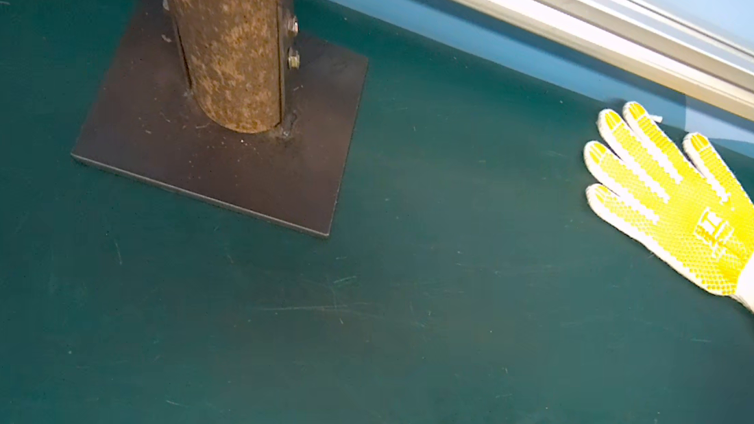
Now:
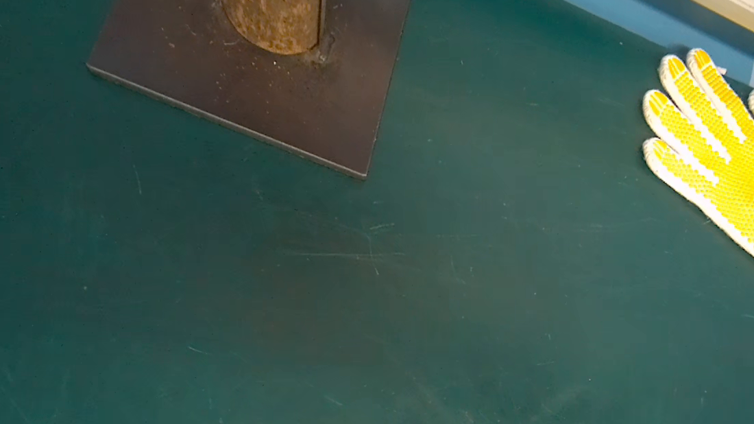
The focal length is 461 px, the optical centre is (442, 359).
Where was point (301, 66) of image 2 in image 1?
[266, 142]
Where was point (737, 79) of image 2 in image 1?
[672, 125]
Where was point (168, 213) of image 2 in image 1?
[147, 279]
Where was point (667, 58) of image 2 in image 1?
[604, 112]
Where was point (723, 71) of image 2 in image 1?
[658, 119]
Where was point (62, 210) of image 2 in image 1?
[50, 284]
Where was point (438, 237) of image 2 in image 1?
[398, 286]
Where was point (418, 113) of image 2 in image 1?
[376, 175]
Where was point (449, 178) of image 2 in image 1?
[406, 232]
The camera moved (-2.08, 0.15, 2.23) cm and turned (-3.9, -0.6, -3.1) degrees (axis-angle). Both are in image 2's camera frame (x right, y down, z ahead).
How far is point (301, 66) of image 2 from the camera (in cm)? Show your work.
In image 1: (266, 142)
Lens distortion: small, but non-square pixels can throw off triangulation
Depth by eye ≈ 27.2 cm
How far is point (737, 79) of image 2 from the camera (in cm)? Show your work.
In image 1: (672, 125)
Lens distortion: small, but non-square pixels can throw off triangulation
Depth by eye ≈ 40.2 cm
